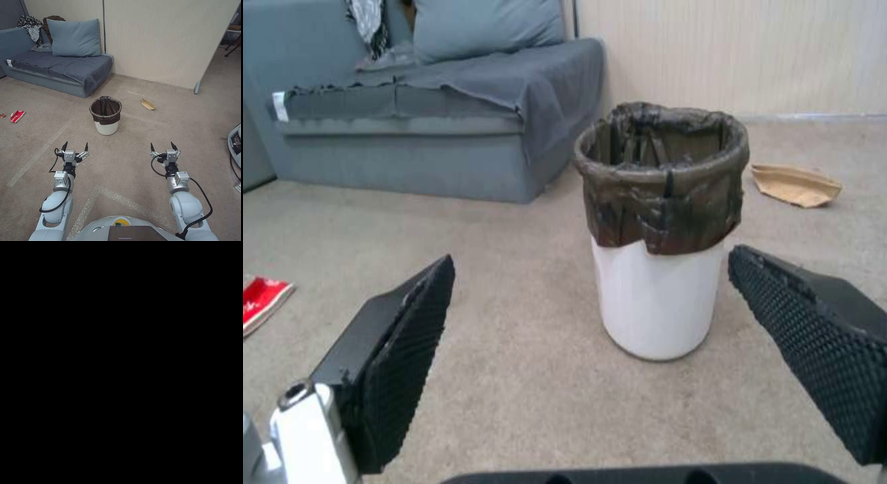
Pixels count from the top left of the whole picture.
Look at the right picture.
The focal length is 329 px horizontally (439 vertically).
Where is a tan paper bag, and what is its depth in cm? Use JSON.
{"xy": [794, 184], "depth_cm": 86.5}
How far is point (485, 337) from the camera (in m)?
0.572
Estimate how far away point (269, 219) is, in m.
1.163
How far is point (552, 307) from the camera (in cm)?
60.9
